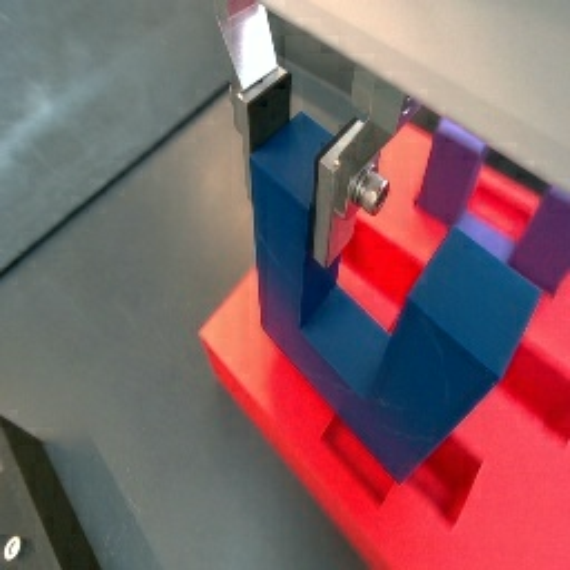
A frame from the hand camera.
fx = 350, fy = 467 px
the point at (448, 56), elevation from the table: 218 mm
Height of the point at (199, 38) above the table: 40 mm
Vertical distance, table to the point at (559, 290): 54 mm
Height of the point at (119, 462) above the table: 0 mm
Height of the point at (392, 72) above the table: 212 mm
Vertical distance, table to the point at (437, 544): 54 mm
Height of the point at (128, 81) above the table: 45 mm
